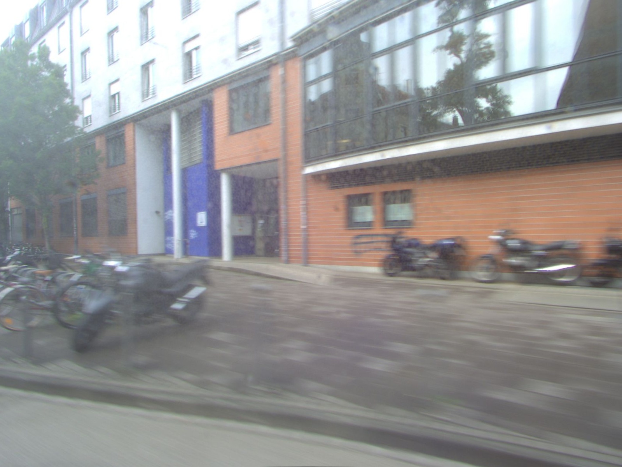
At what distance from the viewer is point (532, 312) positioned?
610cm

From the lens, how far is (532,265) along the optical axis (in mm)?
8371

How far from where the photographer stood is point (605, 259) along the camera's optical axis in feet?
25.4

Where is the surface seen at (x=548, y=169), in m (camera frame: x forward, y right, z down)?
(8.70, 5.35, -1.38)

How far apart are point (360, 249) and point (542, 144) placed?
209 inches

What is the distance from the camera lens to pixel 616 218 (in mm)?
7942

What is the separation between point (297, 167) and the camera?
43.4 feet

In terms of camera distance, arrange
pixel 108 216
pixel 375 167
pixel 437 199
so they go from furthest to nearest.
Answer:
pixel 108 216
pixel 375 167
pixel 437 199

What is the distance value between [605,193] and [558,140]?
1429 mm

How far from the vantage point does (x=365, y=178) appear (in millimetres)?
11576

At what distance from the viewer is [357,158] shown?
10858 mm

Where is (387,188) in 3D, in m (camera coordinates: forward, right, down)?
(11.13, 2.21, -1.26)

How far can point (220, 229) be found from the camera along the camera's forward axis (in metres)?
17.3

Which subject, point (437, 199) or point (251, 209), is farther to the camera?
point (251, 209)

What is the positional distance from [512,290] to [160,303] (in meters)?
6.90

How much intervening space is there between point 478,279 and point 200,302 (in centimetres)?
630

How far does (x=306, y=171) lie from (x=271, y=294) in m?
5.24

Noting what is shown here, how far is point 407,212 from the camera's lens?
11.0 metres

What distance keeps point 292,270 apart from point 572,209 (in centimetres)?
740

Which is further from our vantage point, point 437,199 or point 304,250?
point 304,250

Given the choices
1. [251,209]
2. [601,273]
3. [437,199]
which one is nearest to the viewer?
[601,273]

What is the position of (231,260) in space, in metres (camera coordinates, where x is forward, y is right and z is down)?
(15.72, -3.27, 1.07)

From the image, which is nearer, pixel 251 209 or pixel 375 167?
pixel 375 167
